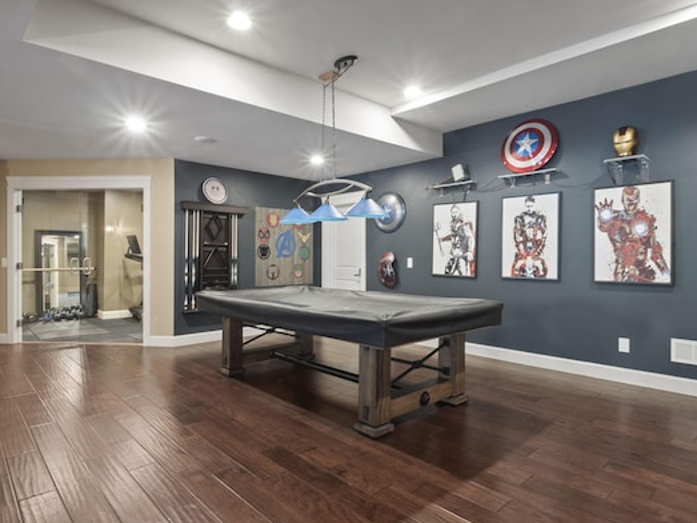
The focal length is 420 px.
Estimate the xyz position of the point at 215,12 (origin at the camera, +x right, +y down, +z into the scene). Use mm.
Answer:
(-889, -1649, 2755)

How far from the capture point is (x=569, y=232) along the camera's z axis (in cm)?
434

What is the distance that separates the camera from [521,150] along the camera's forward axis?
4.65 meters

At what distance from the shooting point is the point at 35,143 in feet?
14.8

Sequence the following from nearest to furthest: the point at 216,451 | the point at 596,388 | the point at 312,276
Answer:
the point at 216,451
the point at 596,388
the point at 312,276

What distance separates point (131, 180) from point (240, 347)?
2879 mm

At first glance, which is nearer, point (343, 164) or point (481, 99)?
point (481, 99)

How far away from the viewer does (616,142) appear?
3.94 m

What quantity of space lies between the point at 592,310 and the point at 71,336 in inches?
261

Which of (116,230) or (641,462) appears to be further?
(116,230)

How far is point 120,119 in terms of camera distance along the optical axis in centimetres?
378

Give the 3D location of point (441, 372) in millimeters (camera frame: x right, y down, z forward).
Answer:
(770, 928, 3527)

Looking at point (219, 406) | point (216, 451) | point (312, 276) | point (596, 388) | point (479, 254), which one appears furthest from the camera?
point (312, 276)

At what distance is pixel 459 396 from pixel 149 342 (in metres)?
3.98

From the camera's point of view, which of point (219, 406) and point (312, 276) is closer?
point (219, 406)

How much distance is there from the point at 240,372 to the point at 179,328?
5.83 feet

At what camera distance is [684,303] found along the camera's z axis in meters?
3.70

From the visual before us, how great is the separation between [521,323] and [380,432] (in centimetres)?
260

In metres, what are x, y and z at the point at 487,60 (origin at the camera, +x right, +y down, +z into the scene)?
(1.15, -1.68, 3.58)

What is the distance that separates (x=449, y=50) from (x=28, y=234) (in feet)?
21.0

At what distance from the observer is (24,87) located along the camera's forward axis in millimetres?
3054

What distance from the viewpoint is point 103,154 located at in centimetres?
509

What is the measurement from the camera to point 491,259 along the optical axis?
4.95 m
